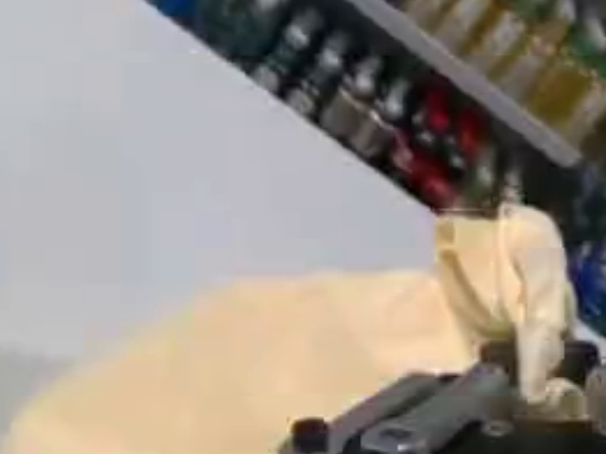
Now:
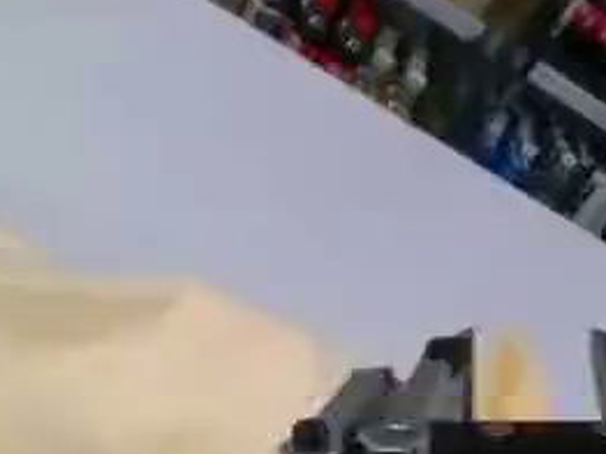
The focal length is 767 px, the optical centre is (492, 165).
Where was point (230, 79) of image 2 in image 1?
[401, 256]
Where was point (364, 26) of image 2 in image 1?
[469, 146]
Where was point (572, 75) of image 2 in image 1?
out of view
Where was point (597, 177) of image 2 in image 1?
out of view
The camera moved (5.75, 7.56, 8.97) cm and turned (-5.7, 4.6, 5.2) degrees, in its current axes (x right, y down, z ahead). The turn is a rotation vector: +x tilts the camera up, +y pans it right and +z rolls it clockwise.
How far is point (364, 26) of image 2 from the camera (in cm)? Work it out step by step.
In image 1: (469, 146)
Lens distortion: small
With the camera's turn undone = (469, 146) rotated by (5.7, -4.6, -5.2) degrees = (402, 74)
Parallax in y = 74 - 26 = 48 px
Pixels from centre = 74 - 165 = -91 px
Depth = (focal length × move down - pixels from centre × move ahead) / parallax = (767 × 7.56 - (-91) × 8.97) / 48 = (5798.52 - (-816.27)) / 48 = 6614.79 / 48 = 137.8 cm
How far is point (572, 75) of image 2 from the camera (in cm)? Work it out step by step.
In image 1: out of view, so can't triangulate
Depth ≈ 145.8 cm
